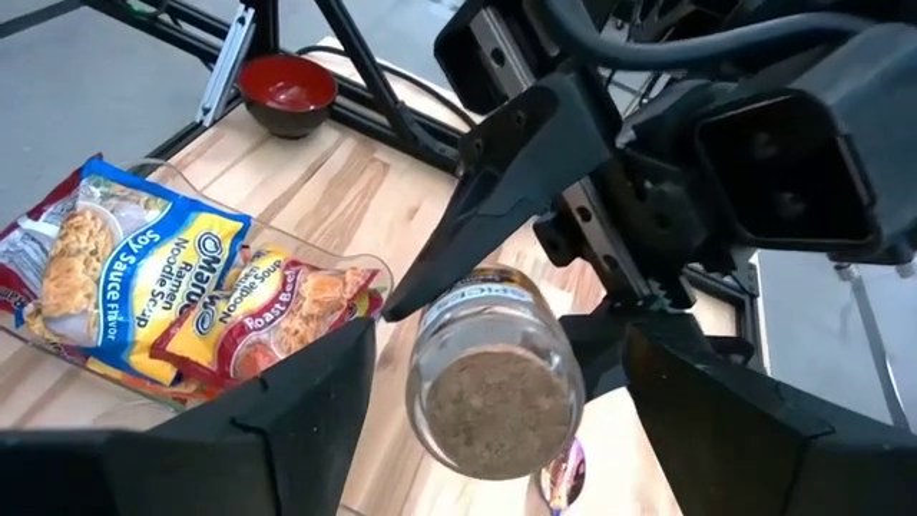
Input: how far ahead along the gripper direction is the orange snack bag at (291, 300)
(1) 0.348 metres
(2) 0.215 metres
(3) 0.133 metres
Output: 2
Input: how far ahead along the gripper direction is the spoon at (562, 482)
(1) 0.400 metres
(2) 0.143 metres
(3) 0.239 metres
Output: 3
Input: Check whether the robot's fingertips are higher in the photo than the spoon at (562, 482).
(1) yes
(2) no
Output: 1
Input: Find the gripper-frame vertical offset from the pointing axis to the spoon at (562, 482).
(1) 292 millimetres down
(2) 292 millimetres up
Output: 1
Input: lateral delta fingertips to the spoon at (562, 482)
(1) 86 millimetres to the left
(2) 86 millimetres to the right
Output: 2
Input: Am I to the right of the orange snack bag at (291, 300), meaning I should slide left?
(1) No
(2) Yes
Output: 2
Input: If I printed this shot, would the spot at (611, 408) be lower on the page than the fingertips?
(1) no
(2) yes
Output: 2
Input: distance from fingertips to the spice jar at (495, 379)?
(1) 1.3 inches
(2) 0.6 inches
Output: 2
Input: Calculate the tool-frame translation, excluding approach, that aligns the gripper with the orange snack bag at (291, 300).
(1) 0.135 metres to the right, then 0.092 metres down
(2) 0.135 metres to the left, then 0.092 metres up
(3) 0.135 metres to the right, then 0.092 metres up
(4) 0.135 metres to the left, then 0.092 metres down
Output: 4
